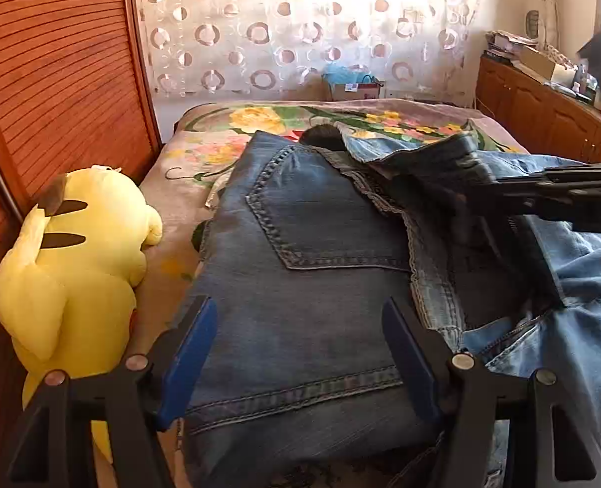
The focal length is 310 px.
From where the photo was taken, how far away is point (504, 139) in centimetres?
107.7

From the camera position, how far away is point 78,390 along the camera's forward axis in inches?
2.45

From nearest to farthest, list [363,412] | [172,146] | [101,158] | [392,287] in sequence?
1. [363,412]
2. [392,287]
3. [101,158]
4. [172,146]

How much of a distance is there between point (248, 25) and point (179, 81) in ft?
1.896

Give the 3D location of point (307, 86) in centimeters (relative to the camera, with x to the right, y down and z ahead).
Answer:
(4.8, -100.6, 178.7)

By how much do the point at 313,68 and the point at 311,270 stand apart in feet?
6.193

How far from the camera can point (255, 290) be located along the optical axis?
0.173 meters

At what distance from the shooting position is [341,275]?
18.3 cm

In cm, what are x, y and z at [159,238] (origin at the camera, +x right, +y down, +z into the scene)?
(-27.0, -0.7, 54.6)

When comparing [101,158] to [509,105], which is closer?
[101,158]

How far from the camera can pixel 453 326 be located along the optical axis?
0.160m

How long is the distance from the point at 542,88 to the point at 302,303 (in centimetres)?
192.5

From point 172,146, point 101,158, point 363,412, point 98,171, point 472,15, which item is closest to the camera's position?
point 363,412

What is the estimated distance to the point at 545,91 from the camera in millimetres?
1146

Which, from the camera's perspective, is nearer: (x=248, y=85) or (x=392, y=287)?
(x=392, y=287)

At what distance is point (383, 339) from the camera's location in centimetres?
15.2

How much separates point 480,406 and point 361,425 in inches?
2.94

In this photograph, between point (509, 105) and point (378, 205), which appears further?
point (509, 105)

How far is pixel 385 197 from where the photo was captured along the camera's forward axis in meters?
0.218

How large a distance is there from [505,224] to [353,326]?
137 mm

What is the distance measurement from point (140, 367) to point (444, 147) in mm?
186

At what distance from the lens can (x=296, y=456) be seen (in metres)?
0.105

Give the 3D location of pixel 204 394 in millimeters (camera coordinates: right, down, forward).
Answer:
(-42, 67, 120)
